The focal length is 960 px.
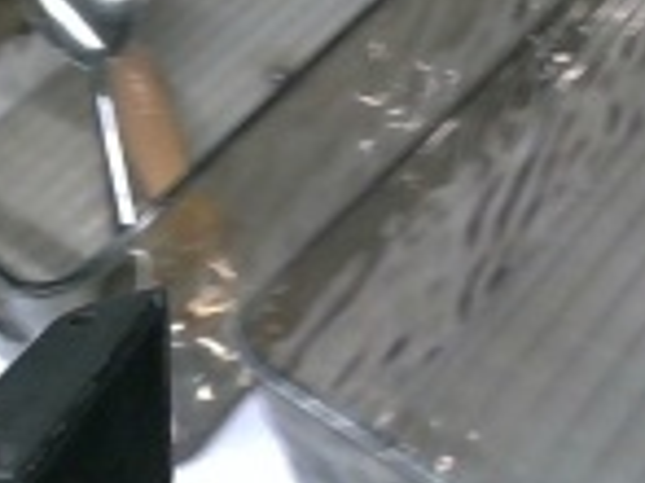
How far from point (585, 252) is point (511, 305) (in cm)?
2.7

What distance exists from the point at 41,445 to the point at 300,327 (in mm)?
113

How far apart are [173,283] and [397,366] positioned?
0.06 m

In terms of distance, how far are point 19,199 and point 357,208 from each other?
165mm

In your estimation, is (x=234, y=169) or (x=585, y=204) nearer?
(x=234, y=169)

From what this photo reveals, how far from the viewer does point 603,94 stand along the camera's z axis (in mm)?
252

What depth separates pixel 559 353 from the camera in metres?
0.24

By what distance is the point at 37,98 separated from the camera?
0.34 m

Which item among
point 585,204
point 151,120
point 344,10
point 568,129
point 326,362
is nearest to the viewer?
point 326,362

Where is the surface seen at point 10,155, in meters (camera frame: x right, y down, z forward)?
(-0.102, -0.028, 0.324)

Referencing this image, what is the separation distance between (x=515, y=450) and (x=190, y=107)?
163mm

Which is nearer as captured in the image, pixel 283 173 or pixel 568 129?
pixel 283 173

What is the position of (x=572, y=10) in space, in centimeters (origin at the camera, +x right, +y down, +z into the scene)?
(5.7, -5.2, 21.5)

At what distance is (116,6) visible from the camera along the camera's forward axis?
306 millimetres

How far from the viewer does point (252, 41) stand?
0.34 m

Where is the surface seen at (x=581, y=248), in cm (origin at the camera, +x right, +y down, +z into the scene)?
(7.1, 0.2, 25.9)

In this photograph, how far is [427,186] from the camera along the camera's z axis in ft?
0.65

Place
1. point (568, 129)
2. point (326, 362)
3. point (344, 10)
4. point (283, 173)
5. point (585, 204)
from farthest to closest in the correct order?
point (344, 10), point (585, 204), point (568, 129), point (283, 173), point (326, 362)

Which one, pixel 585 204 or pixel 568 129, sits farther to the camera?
pixel 585 204

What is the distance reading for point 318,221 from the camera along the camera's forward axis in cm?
24.0

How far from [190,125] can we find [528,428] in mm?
154

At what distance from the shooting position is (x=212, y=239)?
20.9 centimetres

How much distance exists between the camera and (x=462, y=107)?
195 millimetres
